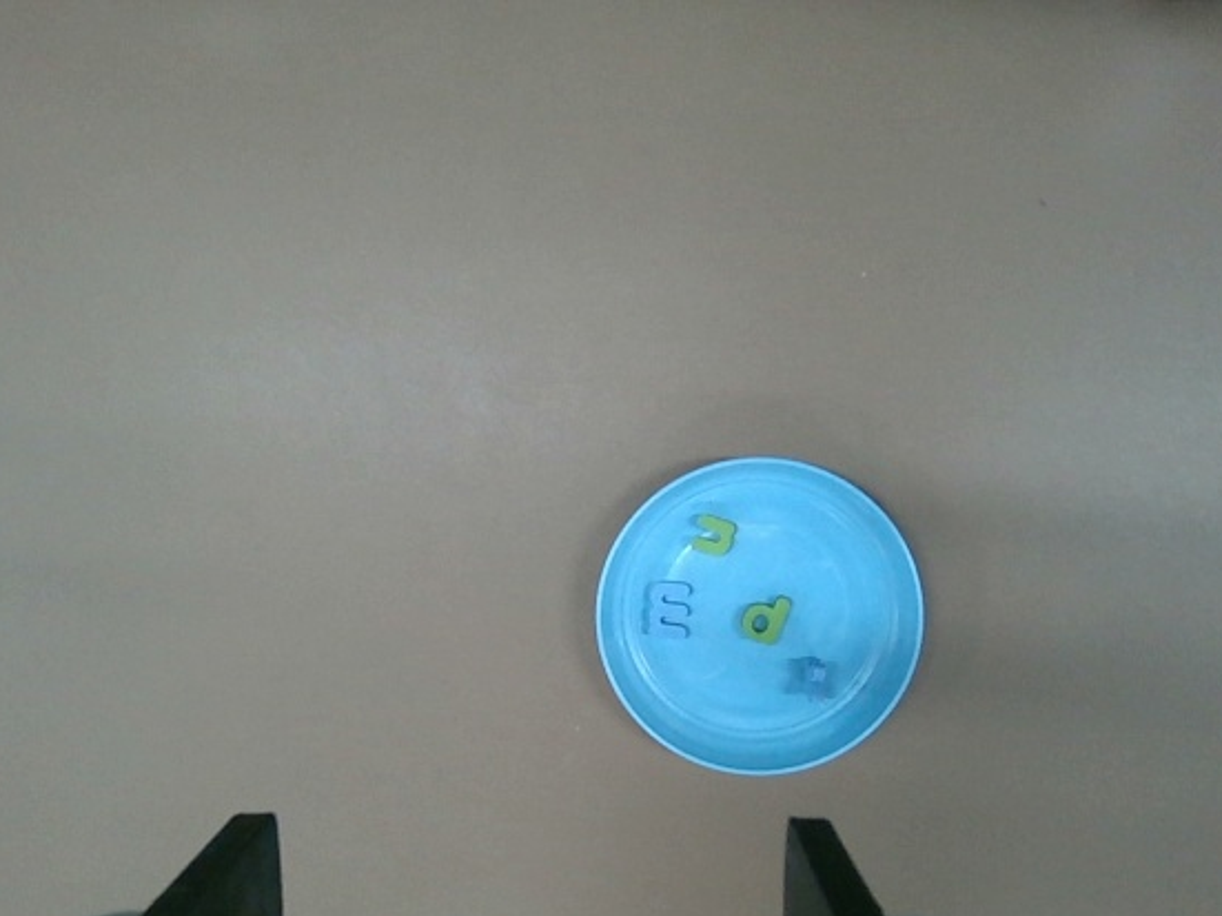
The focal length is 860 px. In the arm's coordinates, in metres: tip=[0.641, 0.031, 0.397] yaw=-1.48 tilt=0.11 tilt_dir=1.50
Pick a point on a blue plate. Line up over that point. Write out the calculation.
Blue plate: pixel (759, 588)
Going straight down, the gripper lands at: (638, 594)
Error right in the image: about 0.078 m
Error up in the image: about 0.003 m
Image right, in the arm's axes = (cos(yaw), sin(yaw)) = (cos(-1.48), sin(-1.48)) = (0.091, -0.996)
Image up, in the arm's axes = (-sin(yaw), cos(yaw)) = (0.996, 0.091)
Move = error right * image right + error up * image up = 0.078 * (0.091, -0.996) + 0.003 * (0.996, 0.091) = (0.010, -0.077) m
Target = tip + move = (0.641, 0.031) + (0.010, -0.077) = (0.651, -0.046) m
Length of the move = sqrt(0.010^2 + (-0.077)^2) = 0.078 m
Already lined up (within 0.02 m)? 0.078 >= 0.02, so no
